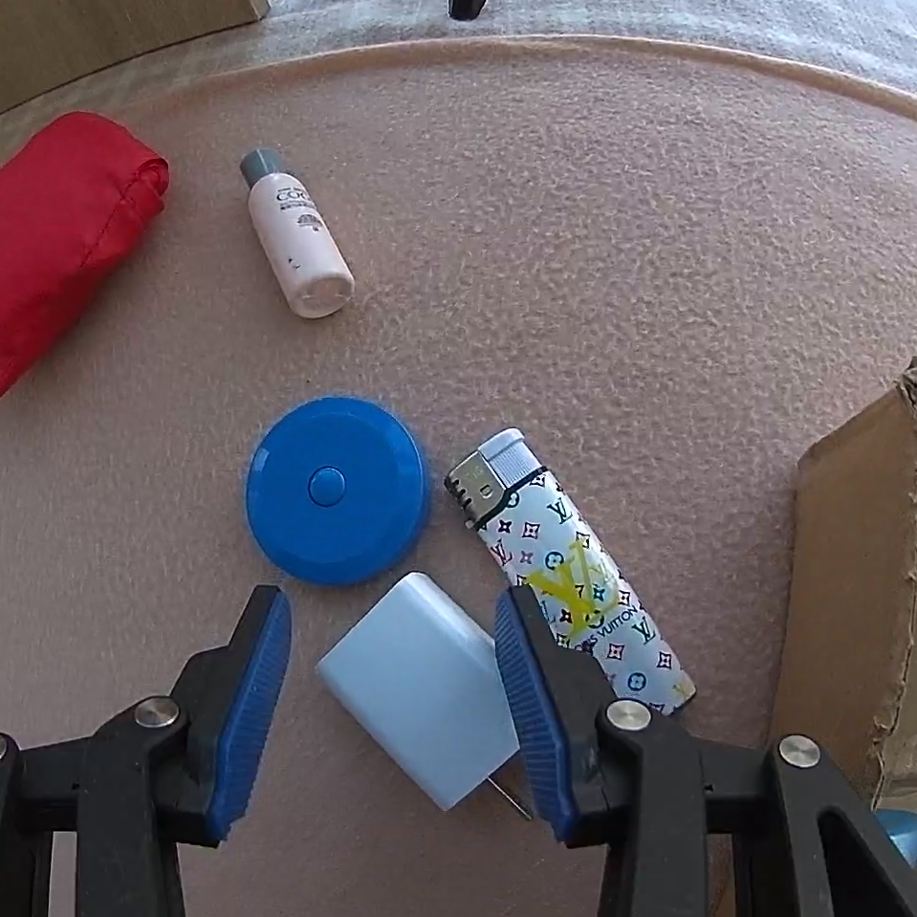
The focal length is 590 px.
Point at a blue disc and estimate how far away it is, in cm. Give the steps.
Pixel: (337, 495)
Opposite edges: (338, 397), (338, 584)
Size in the image = 584 - 397 = 187 px
Real size ≈ 4.8 cm
Distance from the camera = focal length · real size / size in the image = 590 · 4.8 / 187 = 15.1 cm
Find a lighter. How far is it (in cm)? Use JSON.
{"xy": [533, 530], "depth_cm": 13.4}
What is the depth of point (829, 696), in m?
0.08
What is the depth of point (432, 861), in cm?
12.8
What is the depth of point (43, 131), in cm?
20.4
